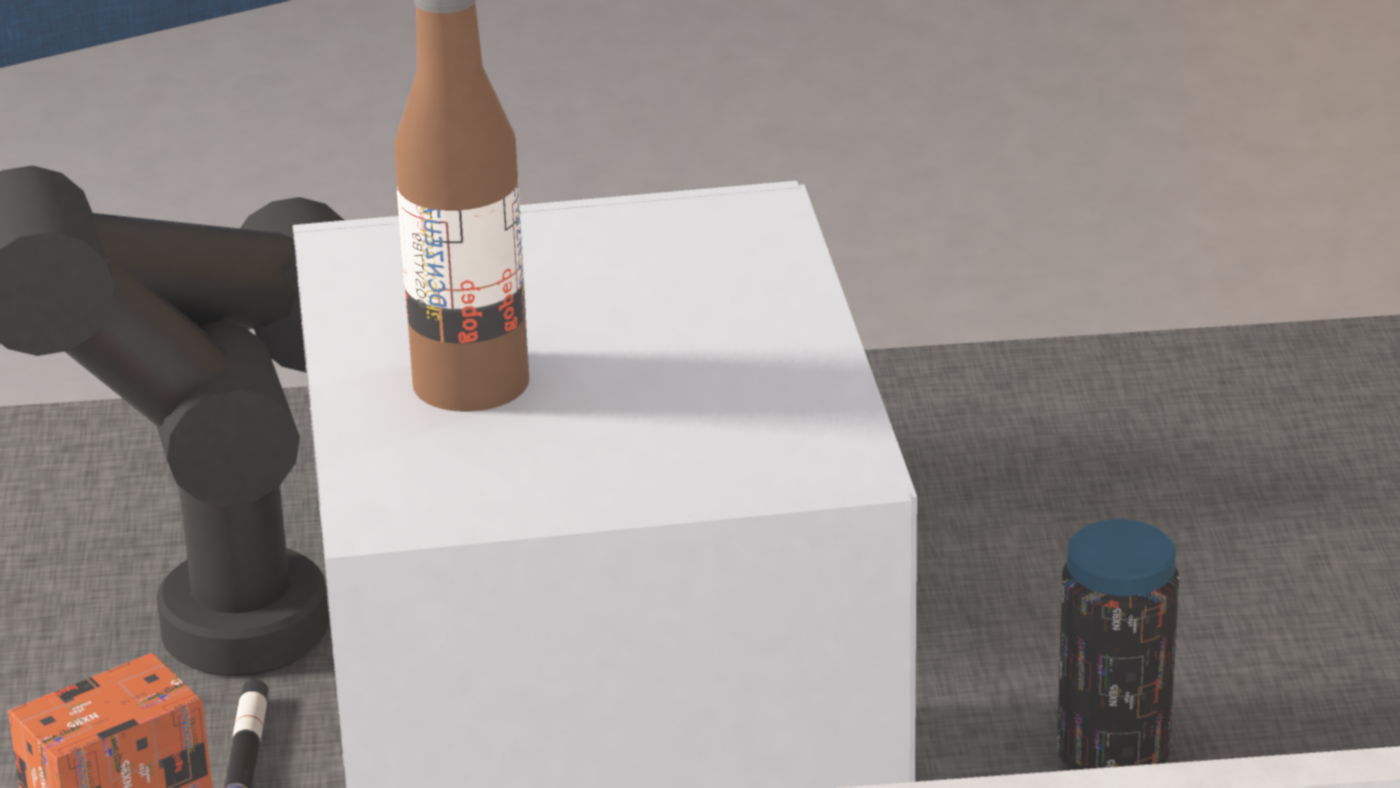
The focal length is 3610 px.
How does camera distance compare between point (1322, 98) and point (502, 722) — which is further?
point (1322, 98)

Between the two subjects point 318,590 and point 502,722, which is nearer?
point 502,722

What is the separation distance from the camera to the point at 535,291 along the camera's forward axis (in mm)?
1929

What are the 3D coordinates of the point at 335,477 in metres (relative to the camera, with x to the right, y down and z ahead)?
(-0.179, 0.041, 1.774)

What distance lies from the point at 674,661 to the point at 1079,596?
0.39m

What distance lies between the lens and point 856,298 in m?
4.45

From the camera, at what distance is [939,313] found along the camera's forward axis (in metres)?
4.41

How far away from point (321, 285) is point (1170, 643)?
0.55m

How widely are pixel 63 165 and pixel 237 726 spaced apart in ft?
8.94

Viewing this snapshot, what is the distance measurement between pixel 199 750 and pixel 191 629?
0.29 m

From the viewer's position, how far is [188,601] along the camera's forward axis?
7.461 ft

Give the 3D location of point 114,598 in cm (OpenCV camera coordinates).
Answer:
(-37.9, 13.3, 234.2)

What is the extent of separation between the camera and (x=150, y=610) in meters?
2.33

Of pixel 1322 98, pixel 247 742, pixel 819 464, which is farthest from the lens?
pixel 1322 98

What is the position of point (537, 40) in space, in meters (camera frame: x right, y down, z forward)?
(-0.229, -0.499, 5.103)

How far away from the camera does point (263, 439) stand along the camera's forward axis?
218.8 cm

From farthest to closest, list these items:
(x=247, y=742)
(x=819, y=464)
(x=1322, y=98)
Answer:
(x=1322, y=98)
(x=247, y=742)
(x=819, y=464)

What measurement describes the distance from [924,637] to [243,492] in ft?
1.44

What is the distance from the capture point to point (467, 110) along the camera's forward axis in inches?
68.88

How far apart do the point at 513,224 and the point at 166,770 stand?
1.272 feet

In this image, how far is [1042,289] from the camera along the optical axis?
175.45 inches

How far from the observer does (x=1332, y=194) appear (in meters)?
4.65

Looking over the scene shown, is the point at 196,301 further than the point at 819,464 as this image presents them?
Yes
